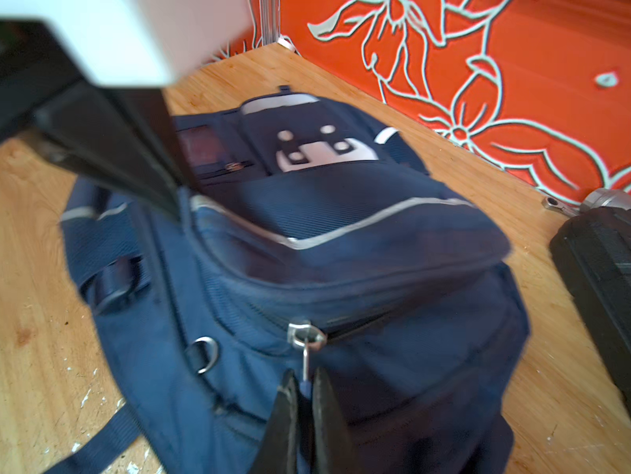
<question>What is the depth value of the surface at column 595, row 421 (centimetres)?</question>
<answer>Roughly 24.8 cm.</answer>
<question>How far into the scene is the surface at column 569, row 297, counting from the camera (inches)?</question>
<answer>Roughly 12.4 in.</answer>
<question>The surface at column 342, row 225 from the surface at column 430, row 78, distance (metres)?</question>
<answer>Roughly 0.448 m.</answer>
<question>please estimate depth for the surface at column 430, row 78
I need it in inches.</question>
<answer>Roughly 18.4 in.</answer>
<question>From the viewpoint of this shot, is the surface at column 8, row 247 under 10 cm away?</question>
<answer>No.</answer>
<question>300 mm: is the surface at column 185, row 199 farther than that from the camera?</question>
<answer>No.</answer>
